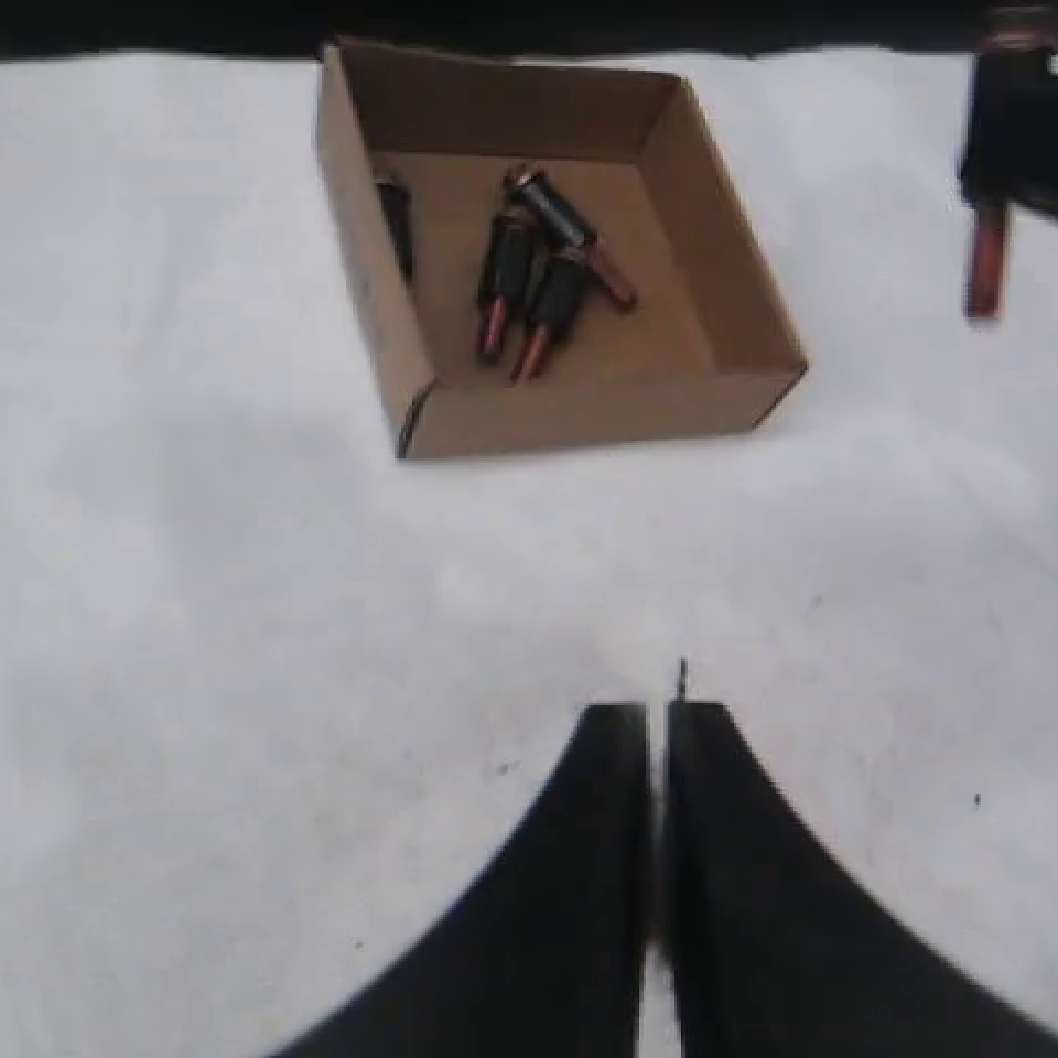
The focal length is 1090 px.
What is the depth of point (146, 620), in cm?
31.7
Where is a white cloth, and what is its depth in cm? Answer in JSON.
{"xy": [272, 671], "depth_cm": 32.3}
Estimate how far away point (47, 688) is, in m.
0.300
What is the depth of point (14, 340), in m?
0.342
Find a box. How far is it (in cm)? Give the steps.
Pixel: (422, 104)
Edges: (345, 253), (744, 219)
Apparent span = sqrt((744 - 345)**2 + (253 - 219)**2) = 400 px
Physical span ~ 15.0 cm
Distance from the camera = focal length * physical span / apparent span = 1090 * 15.0 / 400 = 40.9 cm
